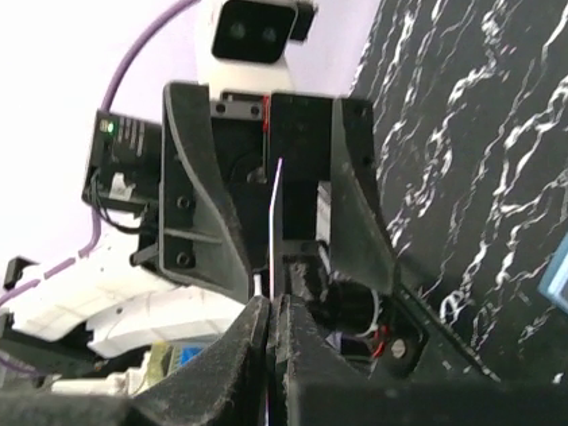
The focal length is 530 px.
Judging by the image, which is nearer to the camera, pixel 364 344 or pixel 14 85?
pixel 364 344

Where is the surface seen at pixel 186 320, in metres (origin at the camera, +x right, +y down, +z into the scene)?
(-0.099, 0.110, 0.543)

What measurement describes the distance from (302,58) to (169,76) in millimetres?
191

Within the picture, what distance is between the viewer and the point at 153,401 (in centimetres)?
7.4

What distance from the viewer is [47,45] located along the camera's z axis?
2.266ft

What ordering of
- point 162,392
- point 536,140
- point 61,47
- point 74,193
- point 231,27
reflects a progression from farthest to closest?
point 74,193
point 61,47
point 536,140
point 231,27
point 162,392

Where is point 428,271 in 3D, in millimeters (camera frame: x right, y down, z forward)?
(151, 61, 546)

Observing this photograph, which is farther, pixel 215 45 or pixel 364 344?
pixel 364 344

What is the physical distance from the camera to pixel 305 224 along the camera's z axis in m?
0.31

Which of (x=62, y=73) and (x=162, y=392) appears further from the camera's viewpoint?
(x=62, y=73)

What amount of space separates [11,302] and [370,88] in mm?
509

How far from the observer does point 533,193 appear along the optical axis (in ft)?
1.43

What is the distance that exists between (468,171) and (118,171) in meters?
0.34

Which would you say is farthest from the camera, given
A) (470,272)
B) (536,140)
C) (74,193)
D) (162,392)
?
(74,193)

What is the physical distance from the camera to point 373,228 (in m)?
0.26

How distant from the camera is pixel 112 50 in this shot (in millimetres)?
713

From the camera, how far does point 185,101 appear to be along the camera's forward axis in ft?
0.86

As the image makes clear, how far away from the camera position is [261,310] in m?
0.13

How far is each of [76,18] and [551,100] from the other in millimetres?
565

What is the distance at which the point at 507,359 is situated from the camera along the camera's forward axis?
16.81 inches

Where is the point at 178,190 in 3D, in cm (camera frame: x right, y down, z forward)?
(-5.4, -1.1, 27.4)

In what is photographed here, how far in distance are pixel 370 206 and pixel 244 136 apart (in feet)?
0.25

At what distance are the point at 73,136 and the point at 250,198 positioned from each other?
566 millimetres
